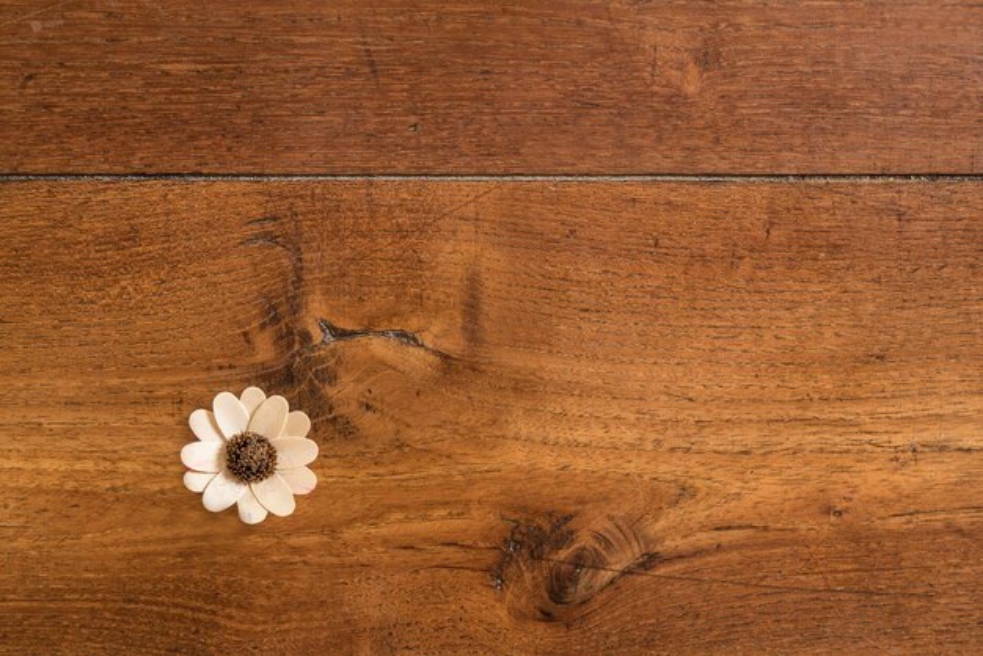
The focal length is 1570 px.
Q: What depth would a depth sensor at the camera report for the white flower? I need it in cm.
A: 48.1 cm
Q: Compute the norm of the vector from the white flower located at (x=250, y=455) to point (x=964, y=138). I need it in cm.
A: 24.5 cm
Q: How much is the distance from point (x=968, y=215) to point (x=503, y=327)? I need it in cm.
A: 15.1 cm
Q: Point (x=928, y=135) — depth? I need it in cm.
A: 49.5 cm
Q: Give me the range from the camera to point (x=964, y=138). I need it in cm.
A: 49.6 cm
Q: Estimate how far from the lens point (x=968, y=215) is. I need it in cm.
A: 49.7 cm
Q: Tell me the distance from the viewpoint to point (x=503, y=327). I need it in cm.
A: 49.1 cm
